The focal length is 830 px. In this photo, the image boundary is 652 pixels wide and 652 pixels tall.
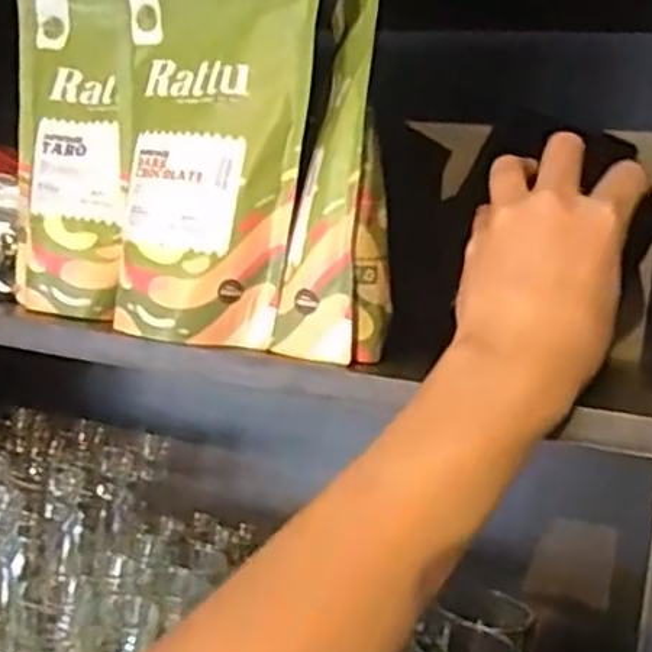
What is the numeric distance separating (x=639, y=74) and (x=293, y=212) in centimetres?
35.2

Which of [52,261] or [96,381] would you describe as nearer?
[52,261]

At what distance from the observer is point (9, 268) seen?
582 mm

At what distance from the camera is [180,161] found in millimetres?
469

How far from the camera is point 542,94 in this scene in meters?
0.659

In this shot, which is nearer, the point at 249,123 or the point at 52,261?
the point at 249,123

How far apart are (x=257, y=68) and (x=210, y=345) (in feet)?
0.521

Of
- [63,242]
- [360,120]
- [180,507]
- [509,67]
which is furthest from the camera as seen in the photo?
[180,507]

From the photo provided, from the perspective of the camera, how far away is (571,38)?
64.7 centimetres

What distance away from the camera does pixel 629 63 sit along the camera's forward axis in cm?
65.3

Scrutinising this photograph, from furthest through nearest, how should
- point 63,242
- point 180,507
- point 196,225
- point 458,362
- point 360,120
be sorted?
1. point 180,507
2. point 63,242
3. point 196,225
4. point 360,120
5. point 458,362

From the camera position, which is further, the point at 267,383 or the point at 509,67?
the point at 509,67

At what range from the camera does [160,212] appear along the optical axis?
478 millimetres

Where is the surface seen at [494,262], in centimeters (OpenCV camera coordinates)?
(8.3, -3.1, 41.0)

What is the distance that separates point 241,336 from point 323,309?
55 mm

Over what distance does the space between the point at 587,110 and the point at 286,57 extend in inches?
12.49

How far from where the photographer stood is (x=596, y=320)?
0.390 metres

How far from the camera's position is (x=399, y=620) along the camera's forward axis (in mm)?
319

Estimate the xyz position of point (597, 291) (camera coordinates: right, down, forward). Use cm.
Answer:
(12.6, -1.6, 39.3)

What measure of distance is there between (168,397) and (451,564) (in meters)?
0.512

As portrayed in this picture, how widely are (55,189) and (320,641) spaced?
36.4 cm

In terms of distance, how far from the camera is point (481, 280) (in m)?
0.409

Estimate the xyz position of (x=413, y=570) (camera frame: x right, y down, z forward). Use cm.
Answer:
(3.3, 9.3, 32.3)
